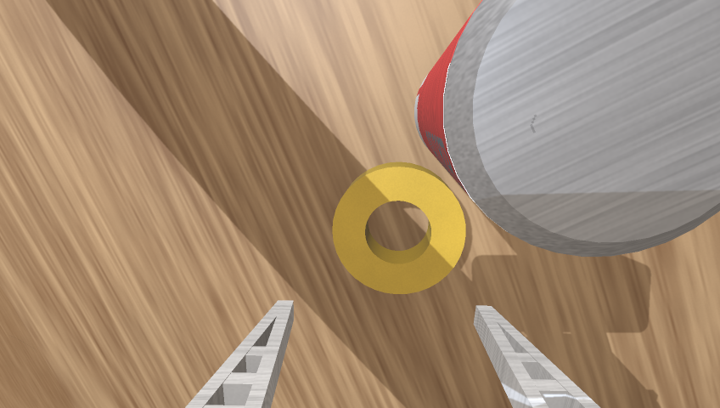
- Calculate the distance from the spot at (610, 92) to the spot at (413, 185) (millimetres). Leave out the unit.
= 123
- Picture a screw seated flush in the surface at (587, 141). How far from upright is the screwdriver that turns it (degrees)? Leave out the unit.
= 0
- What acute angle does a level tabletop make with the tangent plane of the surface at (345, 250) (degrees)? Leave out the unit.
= 0
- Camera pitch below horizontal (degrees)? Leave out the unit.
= 76
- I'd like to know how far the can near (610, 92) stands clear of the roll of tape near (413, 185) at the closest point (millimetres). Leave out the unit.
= 8
